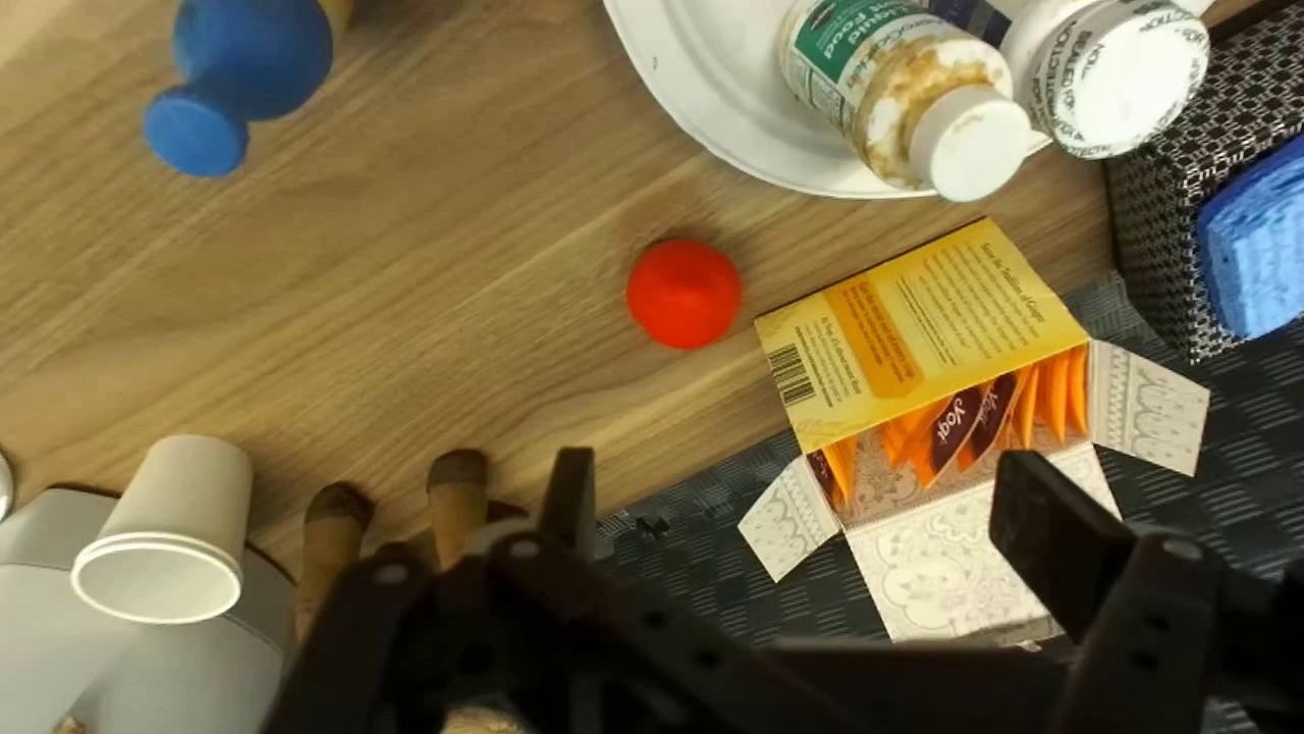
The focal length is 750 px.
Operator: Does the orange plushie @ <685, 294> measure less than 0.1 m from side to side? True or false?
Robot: true
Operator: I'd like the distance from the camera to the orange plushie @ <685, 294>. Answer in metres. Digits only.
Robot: 0.276
